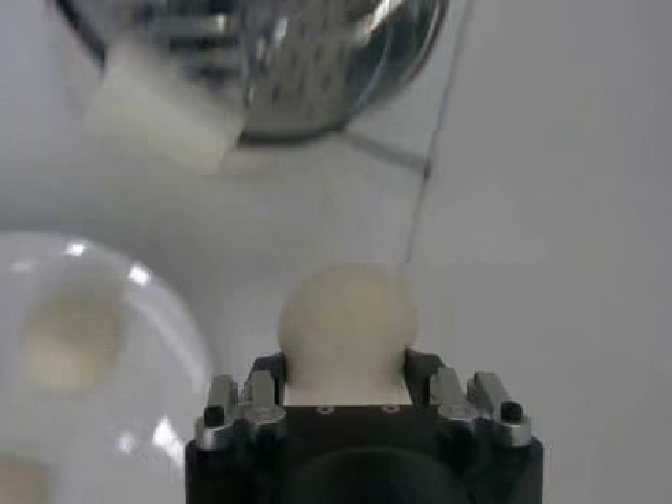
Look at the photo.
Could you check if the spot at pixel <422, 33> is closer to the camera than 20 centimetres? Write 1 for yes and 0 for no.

0

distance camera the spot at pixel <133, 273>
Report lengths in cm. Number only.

41.6

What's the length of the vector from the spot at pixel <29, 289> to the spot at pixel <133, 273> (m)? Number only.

0.085

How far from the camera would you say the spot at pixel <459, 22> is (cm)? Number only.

67.9

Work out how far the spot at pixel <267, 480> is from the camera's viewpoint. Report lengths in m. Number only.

0.135

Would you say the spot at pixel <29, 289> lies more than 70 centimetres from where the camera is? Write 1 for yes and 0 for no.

0

